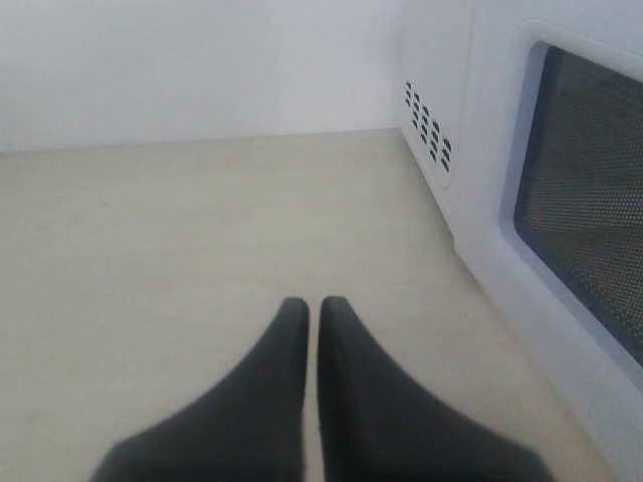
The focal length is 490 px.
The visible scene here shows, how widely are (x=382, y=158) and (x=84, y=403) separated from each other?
0.403 m

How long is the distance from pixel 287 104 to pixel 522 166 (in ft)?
1.224

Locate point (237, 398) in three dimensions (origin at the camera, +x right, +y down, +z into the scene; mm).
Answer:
(-12, 26, 71)

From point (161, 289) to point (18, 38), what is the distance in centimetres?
36.9

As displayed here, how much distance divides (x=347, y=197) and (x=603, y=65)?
31.7cm

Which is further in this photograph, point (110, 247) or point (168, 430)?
point (110, 247)

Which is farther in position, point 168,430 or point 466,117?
point 466,117

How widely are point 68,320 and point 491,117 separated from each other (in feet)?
1.139

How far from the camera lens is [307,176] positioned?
0.566m

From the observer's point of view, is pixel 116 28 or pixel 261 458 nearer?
pixel 261 458

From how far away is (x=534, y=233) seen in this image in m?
0.315

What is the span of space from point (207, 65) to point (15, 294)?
12.89 inches

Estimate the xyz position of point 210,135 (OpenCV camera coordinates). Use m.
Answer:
(-0.143, -0.110, 0.649)

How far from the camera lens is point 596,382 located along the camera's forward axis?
255 millimetres

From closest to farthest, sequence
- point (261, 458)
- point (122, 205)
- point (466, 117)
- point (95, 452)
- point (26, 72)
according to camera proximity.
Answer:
point (261, 458), point (95, 452), point (466, 117), point (122, 205), point (26, 72)

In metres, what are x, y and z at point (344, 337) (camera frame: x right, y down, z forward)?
(0.005, 0.022, 0.091)

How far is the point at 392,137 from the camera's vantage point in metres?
0.642

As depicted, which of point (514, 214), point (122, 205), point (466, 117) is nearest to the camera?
point (514, 214)

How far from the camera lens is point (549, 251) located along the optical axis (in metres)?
0.302

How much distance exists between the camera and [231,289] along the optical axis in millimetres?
407

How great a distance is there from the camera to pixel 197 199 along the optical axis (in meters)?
0.535

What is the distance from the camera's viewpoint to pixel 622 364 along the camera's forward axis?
0.243 metres

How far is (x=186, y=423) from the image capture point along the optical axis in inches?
2.54
